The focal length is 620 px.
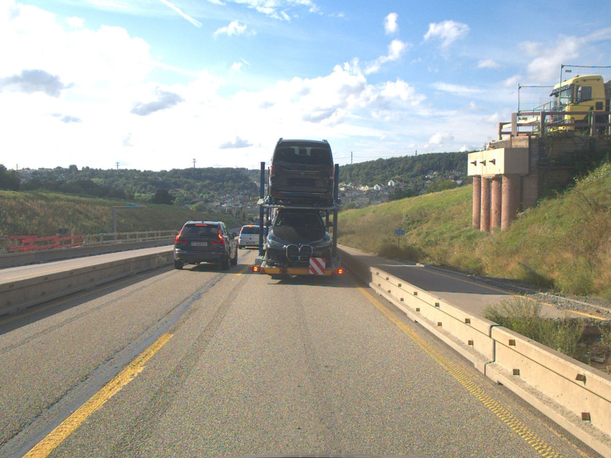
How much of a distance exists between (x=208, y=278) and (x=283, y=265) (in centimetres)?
221

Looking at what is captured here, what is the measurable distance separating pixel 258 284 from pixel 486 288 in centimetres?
591

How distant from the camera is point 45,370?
6.37m

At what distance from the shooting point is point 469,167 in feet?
118

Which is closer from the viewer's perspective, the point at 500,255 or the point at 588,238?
the point at 588,238

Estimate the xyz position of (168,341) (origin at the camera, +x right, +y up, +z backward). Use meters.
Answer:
(-1.80, -1.41, -8.07)

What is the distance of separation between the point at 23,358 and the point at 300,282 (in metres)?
10.6

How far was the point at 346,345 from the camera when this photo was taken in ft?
26.6

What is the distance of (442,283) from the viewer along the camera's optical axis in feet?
56.1

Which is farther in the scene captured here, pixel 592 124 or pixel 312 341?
pixel 592 124

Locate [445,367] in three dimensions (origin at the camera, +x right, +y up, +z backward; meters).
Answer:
(1.54, -1.45, -6.83)

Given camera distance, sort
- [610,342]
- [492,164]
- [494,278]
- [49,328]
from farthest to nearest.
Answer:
[492,164] → [494,278] → [610,342] → [49,328]

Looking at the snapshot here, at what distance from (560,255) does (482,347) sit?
36.4 feet

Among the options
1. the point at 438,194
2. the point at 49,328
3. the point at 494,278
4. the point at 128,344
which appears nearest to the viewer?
the point at 128,344

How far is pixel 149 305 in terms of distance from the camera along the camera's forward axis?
1158 centimetres

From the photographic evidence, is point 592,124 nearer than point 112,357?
No

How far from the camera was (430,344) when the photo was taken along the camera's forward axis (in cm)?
803

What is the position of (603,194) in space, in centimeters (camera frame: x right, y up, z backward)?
(1163, 129, -2419)

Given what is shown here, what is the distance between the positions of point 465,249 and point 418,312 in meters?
18.9

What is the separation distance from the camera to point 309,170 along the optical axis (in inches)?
663

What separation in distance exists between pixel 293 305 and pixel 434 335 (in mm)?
3707

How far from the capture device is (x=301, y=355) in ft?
24.0

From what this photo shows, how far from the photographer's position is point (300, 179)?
17000 mm
